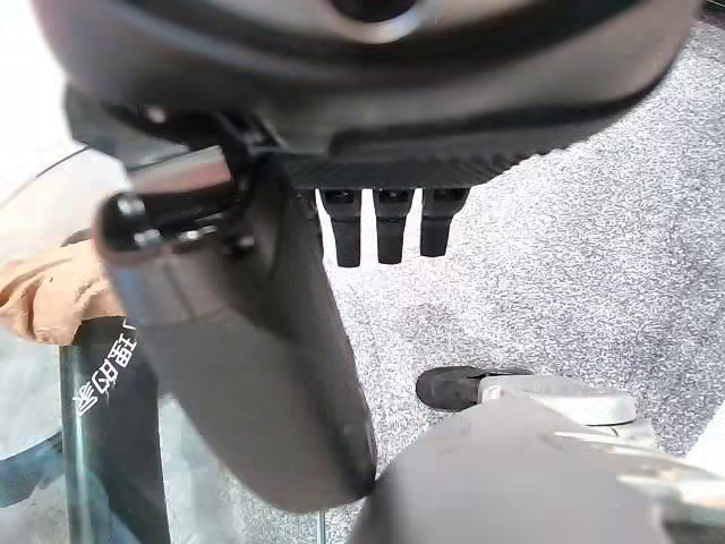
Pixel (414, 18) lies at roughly 0.043 m from the camera.
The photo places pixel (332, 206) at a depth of 0.125 m.
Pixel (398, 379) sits 0.635 m from the camera.
